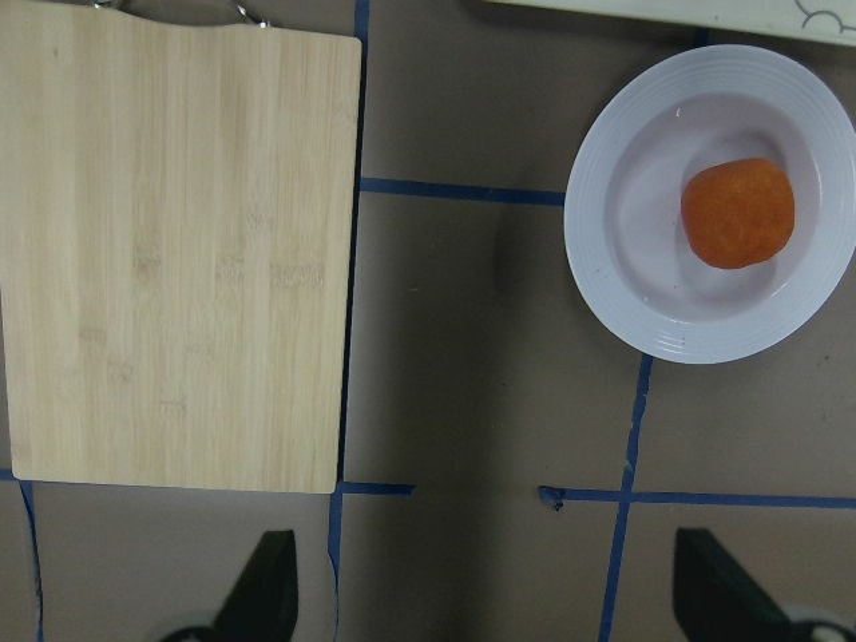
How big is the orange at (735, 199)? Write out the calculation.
Actual size ~ 7.1 cm
Edges: (727, 164), (752, 264)
Size in pixels = sqrt((752 - 727)**2 + (264 - 164)**2) = 103 px
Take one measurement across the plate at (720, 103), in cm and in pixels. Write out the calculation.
Actual size ~ 22.6 cm
Edges: (710, 47), (710, 363)
Size in pixels = 363 - 47 = 316 px
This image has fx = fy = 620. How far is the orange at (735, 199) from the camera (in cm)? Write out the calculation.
Distance = focal length * actual size / size in pixels = 620 * 7.1 / 103 = 42.7 cm
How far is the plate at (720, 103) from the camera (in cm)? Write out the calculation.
Distance = focal length * actual size / size in pixels = 620 * 22.6 / 316 = 44.3 cm
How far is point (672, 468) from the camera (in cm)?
51.4
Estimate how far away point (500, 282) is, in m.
0.474
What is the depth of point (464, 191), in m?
0.456
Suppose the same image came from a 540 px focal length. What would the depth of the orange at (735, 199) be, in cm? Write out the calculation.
Distance = focal length * actual size / size in pixels = 540 * 7.1 / 103 = 37.2 cm
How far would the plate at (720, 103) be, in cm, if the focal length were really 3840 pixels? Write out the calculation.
Distance = focal length * actual size / size in pixels = 3840 * 22.6 / 316 = 274.6 cm
